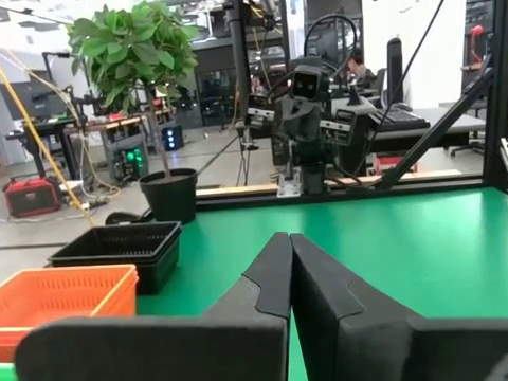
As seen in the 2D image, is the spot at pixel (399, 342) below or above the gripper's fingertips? below
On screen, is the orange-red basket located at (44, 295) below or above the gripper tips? below
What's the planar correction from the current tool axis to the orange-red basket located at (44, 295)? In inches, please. 10.6 in left and 8.1 in down
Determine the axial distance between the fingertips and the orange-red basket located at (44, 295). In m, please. about 0.252 m
